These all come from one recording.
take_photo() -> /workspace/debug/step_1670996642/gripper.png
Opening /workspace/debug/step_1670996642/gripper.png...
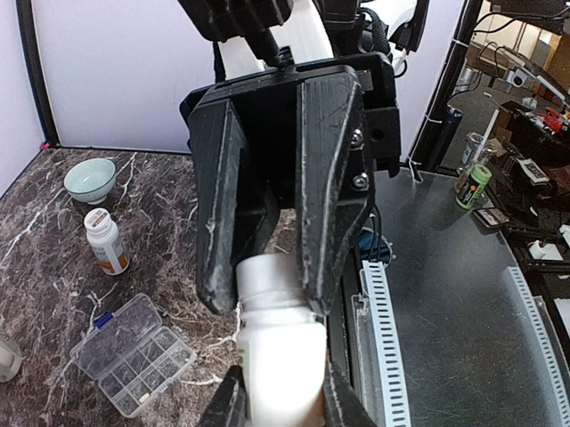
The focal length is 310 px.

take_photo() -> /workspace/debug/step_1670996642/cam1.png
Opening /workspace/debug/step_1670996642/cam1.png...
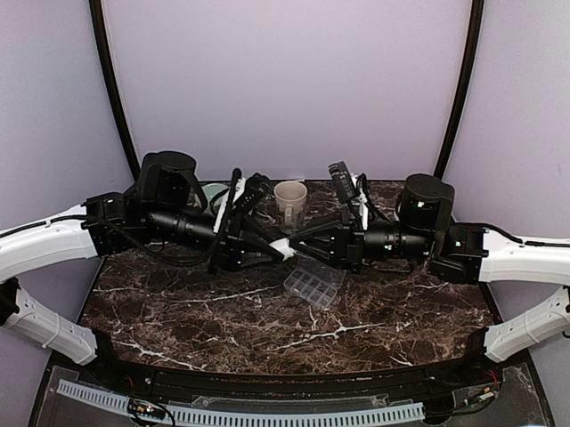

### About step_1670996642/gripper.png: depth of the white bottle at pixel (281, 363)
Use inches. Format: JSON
{"result_in": 3.0}

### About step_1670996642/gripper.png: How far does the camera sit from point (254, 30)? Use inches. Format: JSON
{"result_in": 3.6}

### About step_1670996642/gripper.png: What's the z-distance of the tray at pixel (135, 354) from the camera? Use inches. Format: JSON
{"result_in": 13.9}

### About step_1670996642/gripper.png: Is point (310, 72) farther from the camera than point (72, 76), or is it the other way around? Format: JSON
{"result": "point (72, 76)"}

